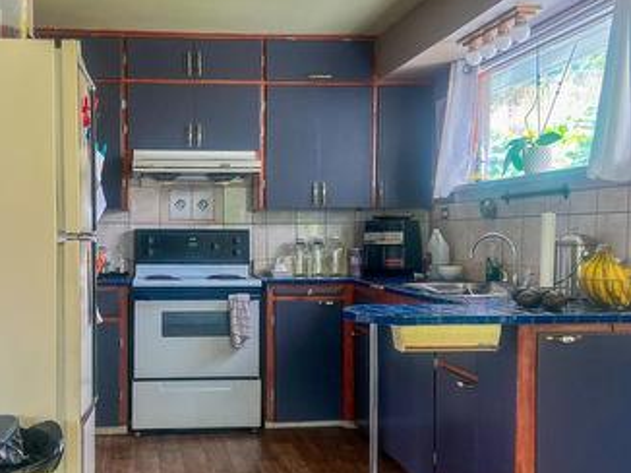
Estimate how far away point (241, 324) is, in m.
3.982
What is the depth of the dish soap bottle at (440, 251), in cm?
412.1
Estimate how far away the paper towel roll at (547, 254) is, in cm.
268.4
